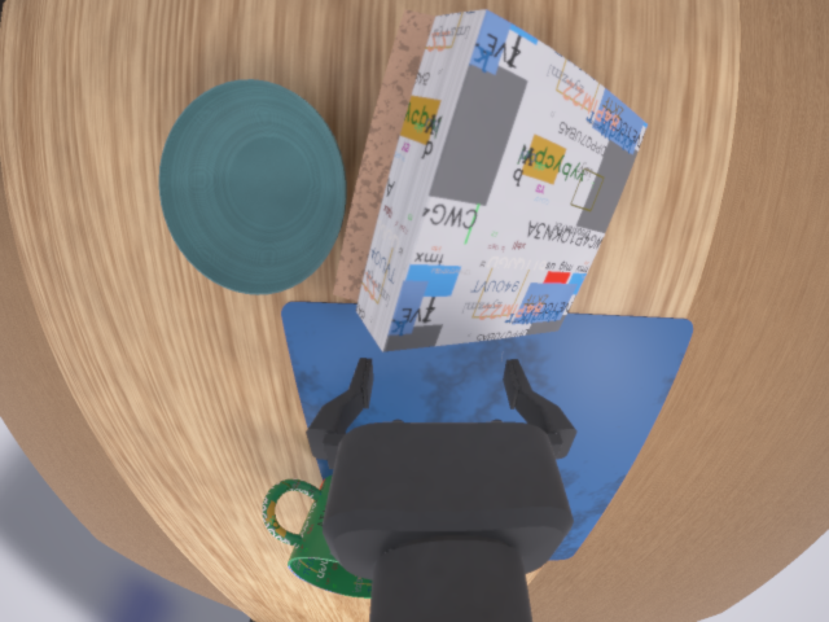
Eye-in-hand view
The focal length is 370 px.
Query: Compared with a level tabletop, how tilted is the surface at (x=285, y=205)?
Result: 0 deg
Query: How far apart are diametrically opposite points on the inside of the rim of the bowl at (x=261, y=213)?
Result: 9.8 centimeters
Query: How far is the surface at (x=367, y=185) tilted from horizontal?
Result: 0 deg
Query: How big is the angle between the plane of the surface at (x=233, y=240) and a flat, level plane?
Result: 37 deg
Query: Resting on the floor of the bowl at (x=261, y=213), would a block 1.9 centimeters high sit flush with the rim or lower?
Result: yes
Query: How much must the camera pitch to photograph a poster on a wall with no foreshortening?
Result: 61 deg
